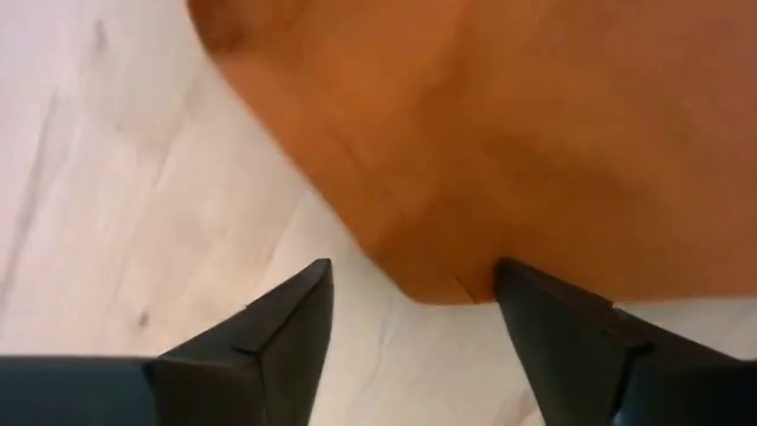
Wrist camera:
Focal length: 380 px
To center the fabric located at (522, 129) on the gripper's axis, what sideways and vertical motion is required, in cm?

Right 2.5 centimeters, then up 4.3 centimeters

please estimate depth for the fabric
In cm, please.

Approximately 9.6 centimeters

